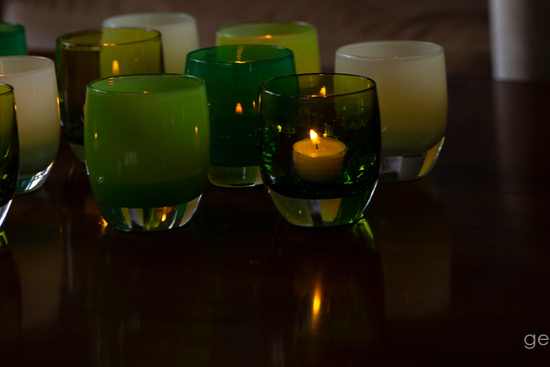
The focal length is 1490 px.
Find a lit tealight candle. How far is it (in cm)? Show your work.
Position in the image: (318, 159)
Edges: (293, 162), (344, 154)
Apparent span = √((344 - 293)² + (162 - 154)²) = 52 px
Real span ≈ 3.1 cm
Distance from the camera = focal length × real span / apparent span = 1490 × 3.1 / 52 = 88.8 cm
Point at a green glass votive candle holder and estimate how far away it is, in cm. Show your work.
Position in the image: (147, 149)
Edges: (145, 230), (147, 74)
Apparent span = √((147 - 145)² + (230 - 74)²) = 156 px
Real span ≈ 9.5 cm
Distance from the camera = focal length × real span / apparent span = 1490 × 9.5 / 156 = 90.7 cm
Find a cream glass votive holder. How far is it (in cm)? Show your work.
Position in the image: (404, 101)
Edges: (387, 41), (424, 174)
Apparent span = √((424 - 387)² + (174 - 41)²) = 138 px
Real span ≈ 9.4 cm
Distance from the camera = focal length × real span / apparent span = 1490 × 9.4 / 138 = 101.5 cm
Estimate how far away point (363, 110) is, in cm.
91.3
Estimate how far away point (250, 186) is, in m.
1.00
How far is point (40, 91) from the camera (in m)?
0.99
